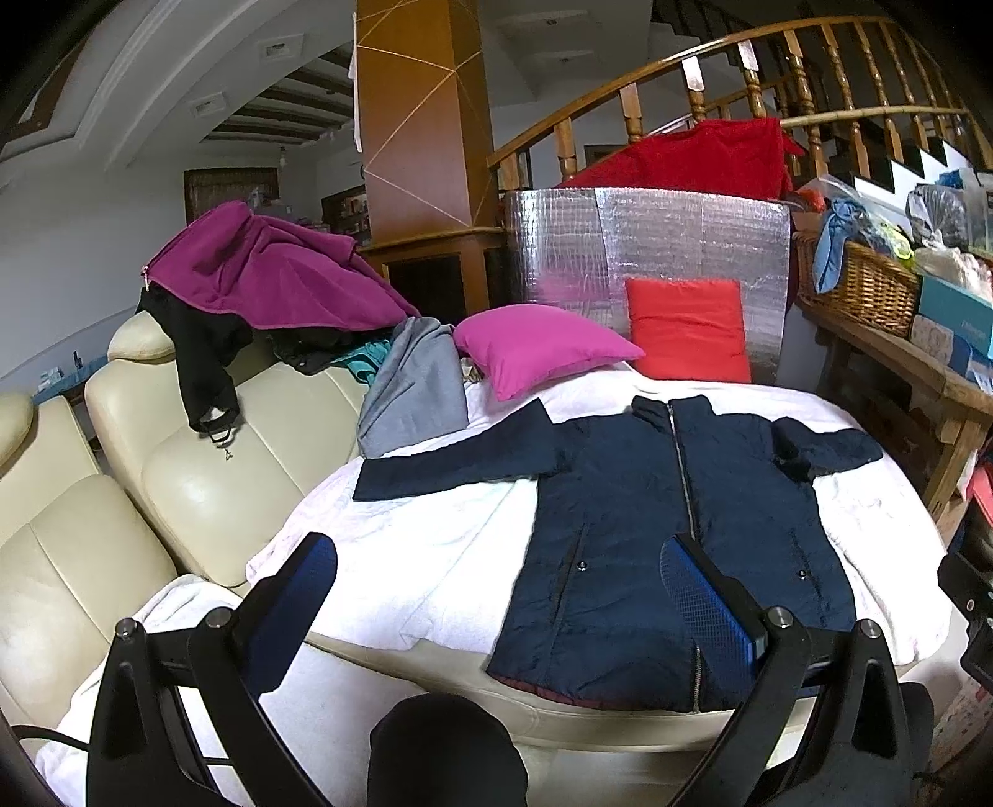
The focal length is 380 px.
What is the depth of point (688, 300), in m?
1.081
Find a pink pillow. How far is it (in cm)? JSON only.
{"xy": [522, 346], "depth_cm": 83.6}
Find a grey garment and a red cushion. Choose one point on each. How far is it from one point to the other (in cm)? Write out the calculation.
Grey garment: pixel (415, 399), depth ~ 86.6 cm
Red cushion: pixel (687, 326), depth ~ 106.3 cm
Difference in the image plane ~ 82.8 cm
Depth difference = 106.3 - 86.6 = 19.7 cm
Straight-line distance = sqrt(difference in the image plane**2 + depth difference**2) = sqrt(82.8**2 + 19.7**2) = 85.1 cm
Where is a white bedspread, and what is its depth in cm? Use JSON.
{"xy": [426, 567], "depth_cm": 49.8}
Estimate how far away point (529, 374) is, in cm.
81.1
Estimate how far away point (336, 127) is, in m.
3.573
